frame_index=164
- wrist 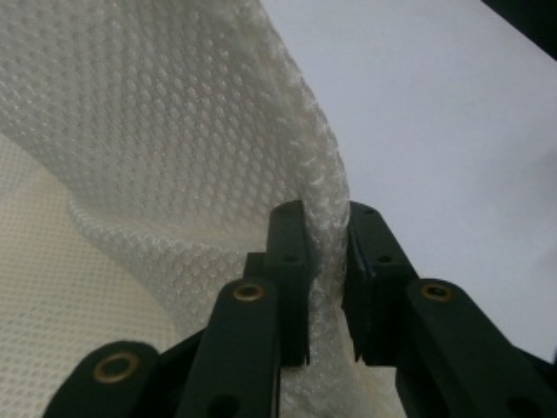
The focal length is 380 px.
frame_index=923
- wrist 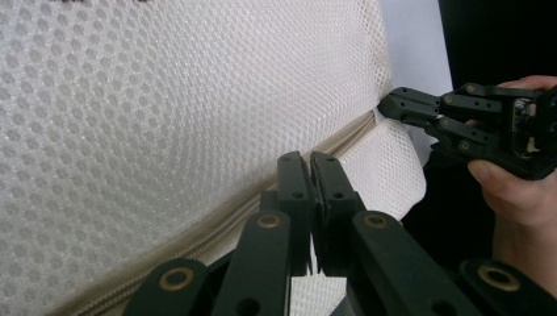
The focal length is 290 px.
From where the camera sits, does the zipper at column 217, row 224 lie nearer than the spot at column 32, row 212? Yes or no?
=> No
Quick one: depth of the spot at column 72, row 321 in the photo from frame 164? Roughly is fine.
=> 8 inches
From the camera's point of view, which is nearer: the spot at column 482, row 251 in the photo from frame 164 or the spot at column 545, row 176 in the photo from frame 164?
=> The spot at column 482, row 251 in the photo from frame 164
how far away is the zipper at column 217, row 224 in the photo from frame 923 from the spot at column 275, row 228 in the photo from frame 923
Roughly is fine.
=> 2 inches
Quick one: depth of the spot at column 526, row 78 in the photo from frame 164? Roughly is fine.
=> 16 inches
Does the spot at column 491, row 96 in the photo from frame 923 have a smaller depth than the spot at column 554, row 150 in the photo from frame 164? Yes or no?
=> Yes
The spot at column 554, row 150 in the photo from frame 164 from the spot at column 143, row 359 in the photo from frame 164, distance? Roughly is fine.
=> 16 inches
